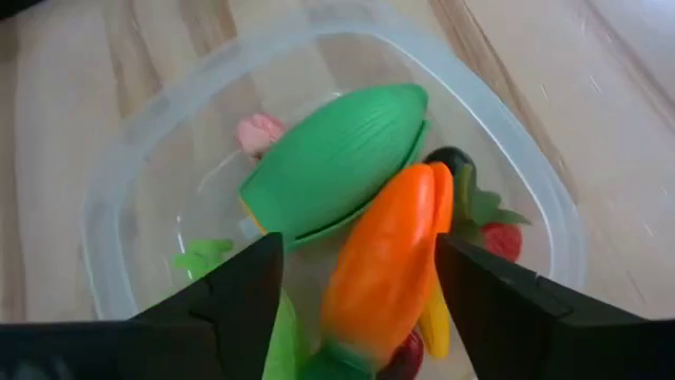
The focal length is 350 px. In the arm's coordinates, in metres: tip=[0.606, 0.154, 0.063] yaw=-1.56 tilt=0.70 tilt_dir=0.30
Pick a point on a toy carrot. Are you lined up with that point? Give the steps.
Toy carrot: pixel (375, 297)
Going straight down, the gripper lands at: (372, 250)
Offset right in the image ≈ 0.001 m
Offset up in the image ≈ -0.015 m
Image right, in the arm's axes = (cos(yaw), sin(yaw)) = (cos(-1.56), sin(-1.56)) = (0.011, -1.000)
Image up, in the arm's axes = (-sin(yaw), cos(yaw)) = (1.000, 0.011)
Move = offset right × image right + offset up × image up = 0.001 × (0.011, -1.000) + (-0.015) × (1.000, 0.011) = (-0.015, -0.001) m
Target = tip + move = (0.606, 0.154) + (-0.015, -0.001) = (0.591, 0.153) m
Distance to move = √((-0.015)² + (-0.001)²) = 0.015 m
Lined up (within 0.02 m)? 0.015 < 0.02, so yes
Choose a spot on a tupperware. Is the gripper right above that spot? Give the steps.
Tupperware: pixel (341, 46)
Going straight down, the gripper lands at: (372, 250)
Offset right in the image ≈ -0.022 m
Offset up in the image ≈ 0.124 m
Image right, in the arm's axes = (cos(yaw), sin(yaw)) = (cos(-1.56), sin(-1.56)) = (0.011, -1.000)
Image up, in the arm's axes = (-sin(yaw), cos(yaw)) = (1.000, 0.011)
Move = offset right × image right + offset up × image up = -0.022 × (0.011, -1.000) + 0.124 × (1.000, 0.011) = (0.124, 0.023) m
Target = tip + move = (0.606, 0.154) + (0.124, 0.023) = (0.730, 0.177) m
Distance to move = √(0.124² + 0.023²) = 0.126 m
Lined up (within 0.02 m)? 0.126 ≥ 0.02, so no
